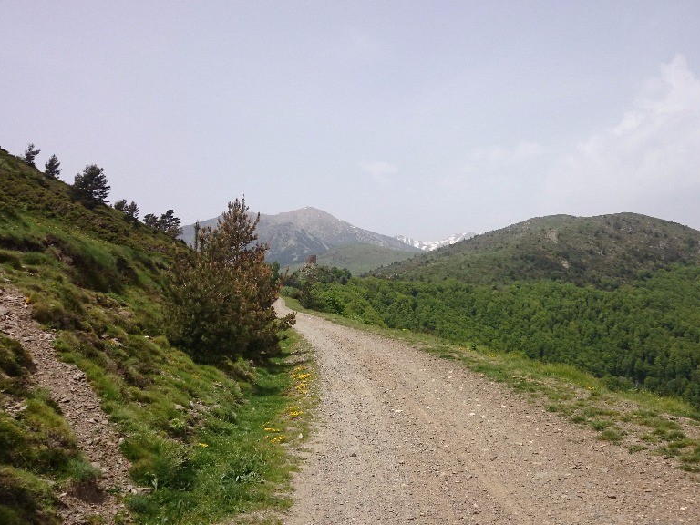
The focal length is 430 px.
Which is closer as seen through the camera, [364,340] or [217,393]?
[217,393]

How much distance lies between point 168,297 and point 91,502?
13.8m

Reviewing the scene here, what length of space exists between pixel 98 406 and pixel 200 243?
47.6 ft

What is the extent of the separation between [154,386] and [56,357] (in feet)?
9.01

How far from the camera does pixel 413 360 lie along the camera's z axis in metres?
22.5

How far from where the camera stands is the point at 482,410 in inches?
557

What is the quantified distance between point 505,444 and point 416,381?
7.28 meters

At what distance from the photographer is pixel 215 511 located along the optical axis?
8025 millimetres

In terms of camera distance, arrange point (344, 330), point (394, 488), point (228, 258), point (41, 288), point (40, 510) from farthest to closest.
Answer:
1. point (344, 330)
2. point (228, 258)
3. point (41, 288)
4. point (394, 488)
5. point (40, 510)

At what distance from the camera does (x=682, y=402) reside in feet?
44.8

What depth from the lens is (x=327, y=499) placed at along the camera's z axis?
8768 millimetres

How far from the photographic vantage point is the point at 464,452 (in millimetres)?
10803

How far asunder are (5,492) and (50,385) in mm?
4060

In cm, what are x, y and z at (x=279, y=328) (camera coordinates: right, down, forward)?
(-396, 384, 2540)

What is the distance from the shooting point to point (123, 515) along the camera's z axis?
24.0 ft

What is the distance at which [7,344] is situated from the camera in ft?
32.7

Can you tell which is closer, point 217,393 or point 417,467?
point 417,467

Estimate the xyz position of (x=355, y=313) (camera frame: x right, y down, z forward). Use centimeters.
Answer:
(121, 804, 6821)

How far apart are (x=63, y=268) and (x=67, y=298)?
7.17 metres

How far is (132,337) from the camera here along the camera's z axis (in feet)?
52.8

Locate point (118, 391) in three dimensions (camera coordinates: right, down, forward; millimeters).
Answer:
(-5532, 3122, 10997)

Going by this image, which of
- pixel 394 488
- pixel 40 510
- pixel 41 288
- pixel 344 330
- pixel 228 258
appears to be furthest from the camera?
pixel 344 330

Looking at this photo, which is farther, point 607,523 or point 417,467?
point 417,467
